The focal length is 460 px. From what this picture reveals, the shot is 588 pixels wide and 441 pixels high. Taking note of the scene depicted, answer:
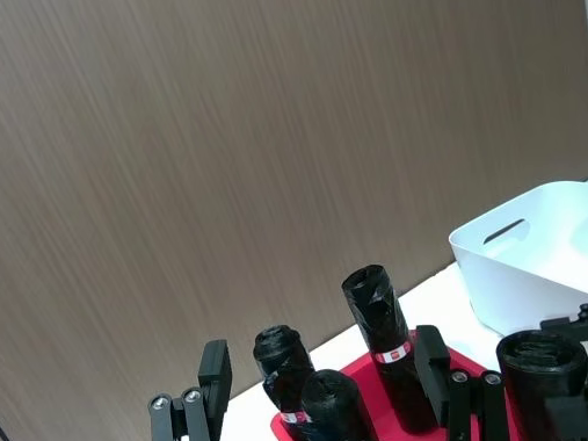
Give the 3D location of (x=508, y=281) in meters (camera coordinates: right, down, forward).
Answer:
(0.219, 0.062, 0.463)

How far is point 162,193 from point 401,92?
0.347m

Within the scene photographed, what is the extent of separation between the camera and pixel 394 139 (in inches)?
24.83

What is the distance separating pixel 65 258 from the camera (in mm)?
483

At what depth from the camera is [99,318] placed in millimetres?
508

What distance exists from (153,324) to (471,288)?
372 millimetres

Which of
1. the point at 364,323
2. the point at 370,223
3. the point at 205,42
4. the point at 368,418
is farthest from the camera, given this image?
the point at 370,223

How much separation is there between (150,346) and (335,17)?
17.97 inches

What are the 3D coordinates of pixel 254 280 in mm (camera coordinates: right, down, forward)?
(-49, 74, 578)

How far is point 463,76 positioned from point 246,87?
33.9 centimetres

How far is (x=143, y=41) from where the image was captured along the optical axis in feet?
1.567

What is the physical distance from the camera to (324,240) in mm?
611

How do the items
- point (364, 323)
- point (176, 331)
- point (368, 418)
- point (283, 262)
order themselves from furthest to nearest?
point (283, 262)
point (176, 331)
point (364, 323)
point (368, 418)

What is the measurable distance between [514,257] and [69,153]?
1.787 feet

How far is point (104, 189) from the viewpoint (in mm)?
488

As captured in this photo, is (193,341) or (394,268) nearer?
(193,341)

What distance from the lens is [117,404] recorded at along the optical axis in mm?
532

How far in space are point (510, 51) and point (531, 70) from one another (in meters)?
0.056

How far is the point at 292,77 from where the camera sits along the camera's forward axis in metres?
0.553

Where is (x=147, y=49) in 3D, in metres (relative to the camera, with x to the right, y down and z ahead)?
(-0.156, -0.182, 0.481)

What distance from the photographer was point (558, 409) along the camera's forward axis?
0.843 feet

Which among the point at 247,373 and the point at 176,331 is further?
the point at 247,373

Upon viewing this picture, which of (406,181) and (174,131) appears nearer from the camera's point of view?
(174,131)
